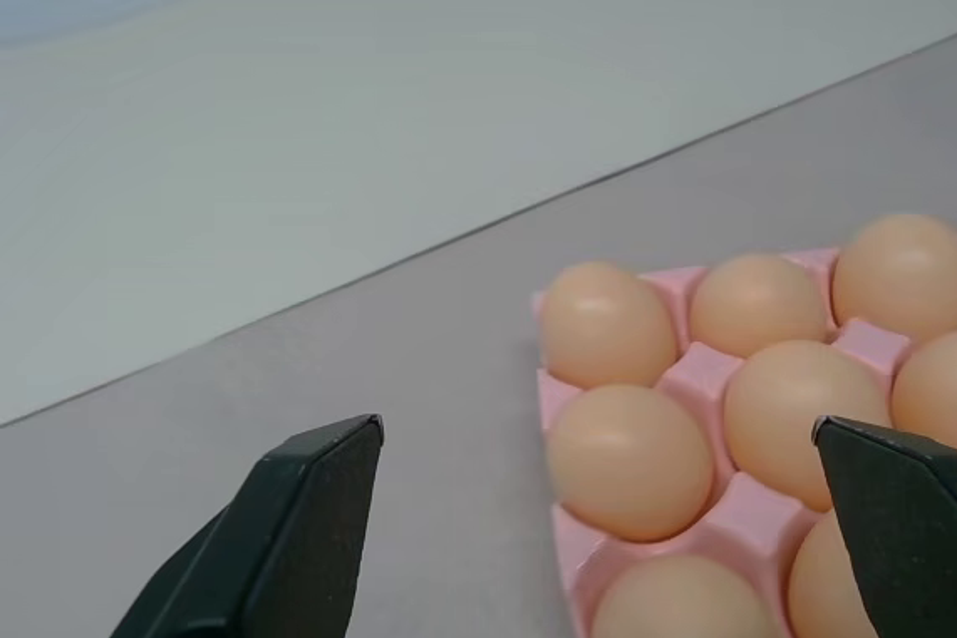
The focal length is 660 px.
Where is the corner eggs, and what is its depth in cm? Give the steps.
Pixel: (629, 461)
Edges: (548, 463), (714, 463)
Size in the image = 714 - 548 = 166 px
True size ≈ 4.0 cm
Depth = focal length * true size / size in the image = 660 * 4.0 / 166 = 15.9 cm
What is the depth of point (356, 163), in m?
0.312
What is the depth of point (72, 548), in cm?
18.6
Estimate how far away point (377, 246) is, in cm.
26.8
